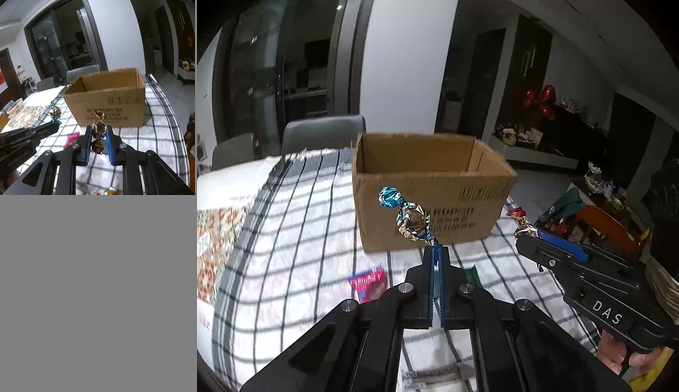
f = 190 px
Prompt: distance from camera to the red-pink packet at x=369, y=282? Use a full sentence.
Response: The image puts the red-pink packet at x=369, y=282 at a depth of 0.224 m.

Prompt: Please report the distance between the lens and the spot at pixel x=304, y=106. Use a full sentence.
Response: The z-distance from the camera to the spot at pixel x=304, y=106 is 2.250 m.

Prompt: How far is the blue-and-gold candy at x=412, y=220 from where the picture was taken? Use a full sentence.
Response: The blue-and-gold candy at x=412, y=220 lies at roughly 0.123 m from the camera.

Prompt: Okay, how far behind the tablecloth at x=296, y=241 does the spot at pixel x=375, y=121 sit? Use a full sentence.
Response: In this image, the spot at pixel x=375, y=121 is behind the tablecloth at x=296, y=241 by roughly 0.967 m.

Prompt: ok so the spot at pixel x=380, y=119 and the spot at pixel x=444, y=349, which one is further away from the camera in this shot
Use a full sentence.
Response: Comparing the spot at pixel x=444, y=349 and the spot at pixel x=380, y=119, the more distant object is the spot at pixel x=380, y=119.

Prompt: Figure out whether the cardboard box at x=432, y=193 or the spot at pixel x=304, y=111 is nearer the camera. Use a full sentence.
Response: Of the spot at pixel x=304, y=111 and the cardboard box at x=432, y=193, the one in front from the camera's view is the cardboard box at x=432, y=193.

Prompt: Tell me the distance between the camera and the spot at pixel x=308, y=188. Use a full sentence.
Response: The range from the camera to the spot at pixel x=308, y=188 is 0.389 m.

